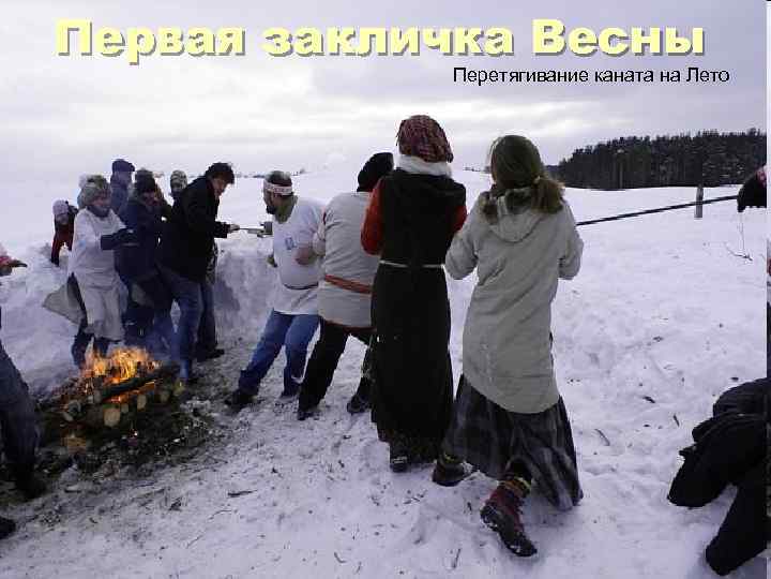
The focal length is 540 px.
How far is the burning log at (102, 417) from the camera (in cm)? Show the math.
Edges: (86, 416), (122, 416)
Physical size ~ 30.0 cm
Size in pixels = 122 - 86 = 36 px
Depth = focal length * physical size / size in pixels = 540 * 30.0 / 36 = 450.0 cm
